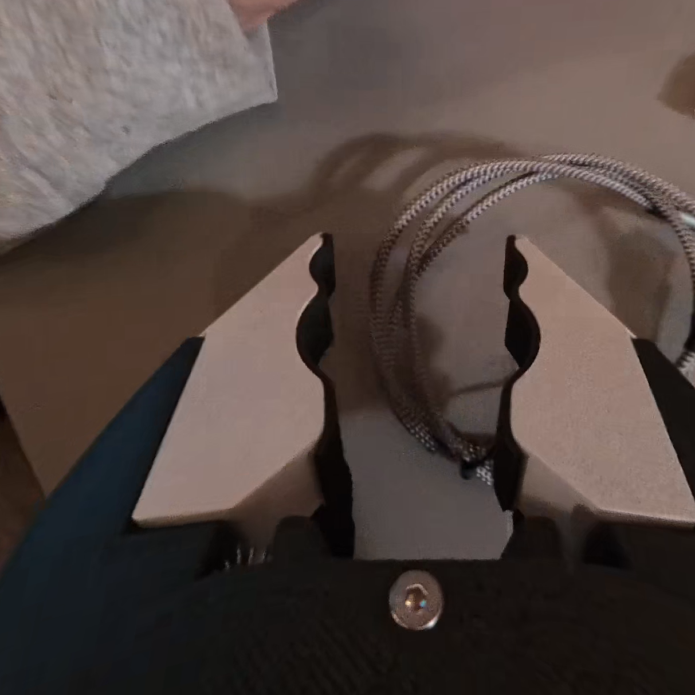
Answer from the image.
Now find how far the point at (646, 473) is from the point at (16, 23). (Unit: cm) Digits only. 17.4
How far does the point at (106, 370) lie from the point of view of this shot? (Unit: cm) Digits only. 17.4
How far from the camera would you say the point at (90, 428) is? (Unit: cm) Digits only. 17.4
